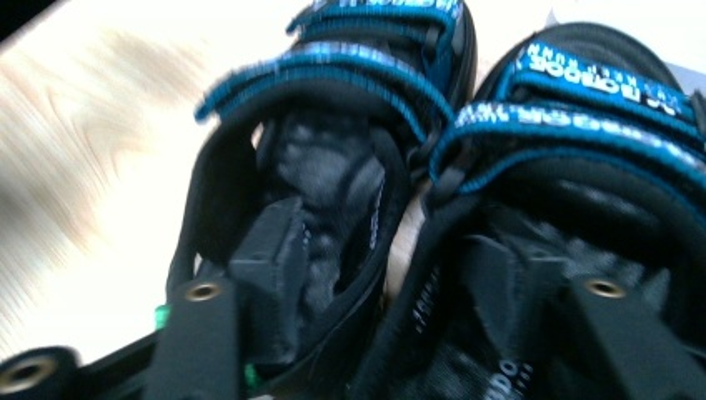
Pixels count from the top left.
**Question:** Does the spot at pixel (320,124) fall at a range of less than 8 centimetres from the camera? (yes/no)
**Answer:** no

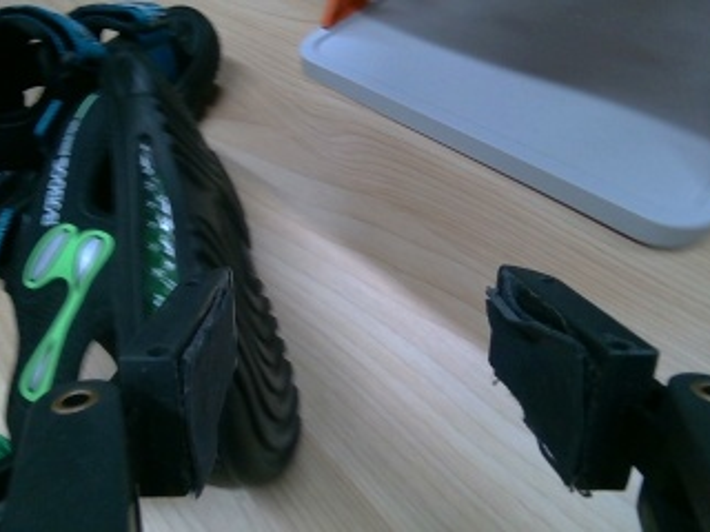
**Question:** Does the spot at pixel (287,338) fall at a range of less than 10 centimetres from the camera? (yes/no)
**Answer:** no

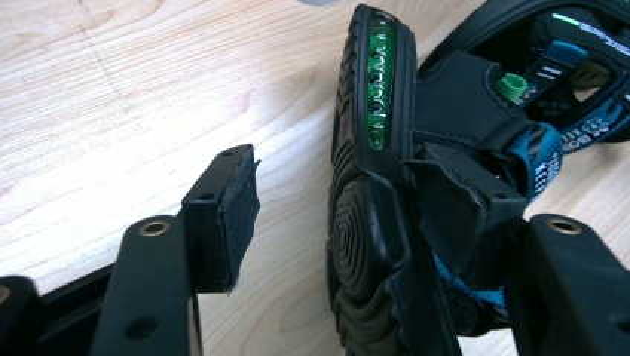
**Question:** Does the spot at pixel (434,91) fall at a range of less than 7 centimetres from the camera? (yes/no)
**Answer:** no

